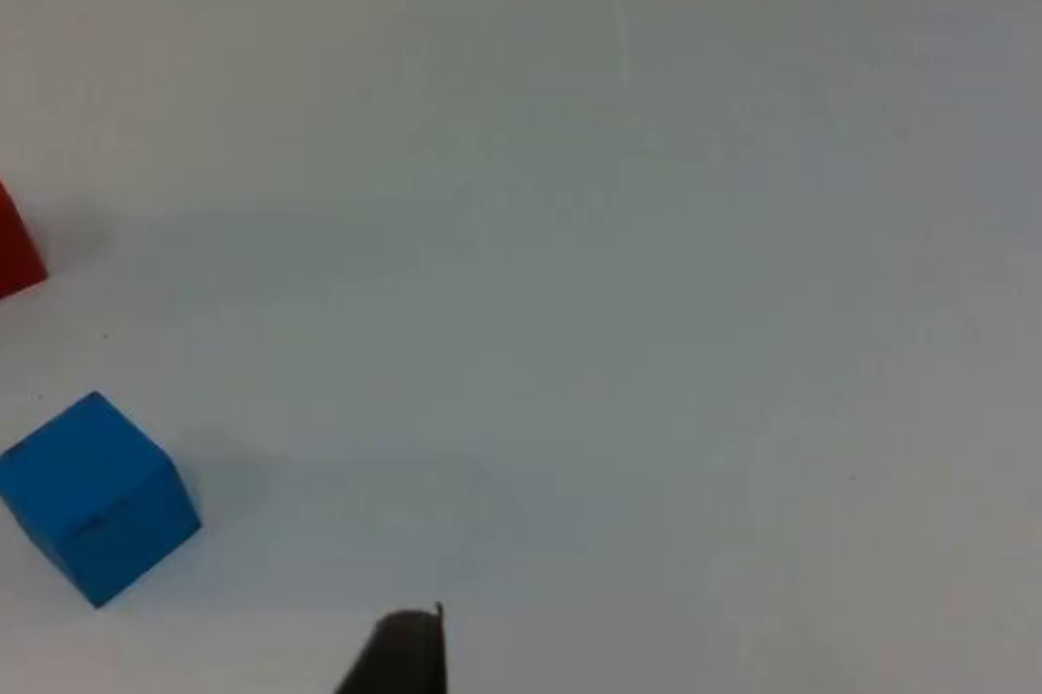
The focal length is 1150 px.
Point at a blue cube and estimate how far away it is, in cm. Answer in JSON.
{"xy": [87, 485], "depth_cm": 41.6}
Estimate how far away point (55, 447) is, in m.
0.43
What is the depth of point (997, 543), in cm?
44.2
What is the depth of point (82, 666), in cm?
42.6
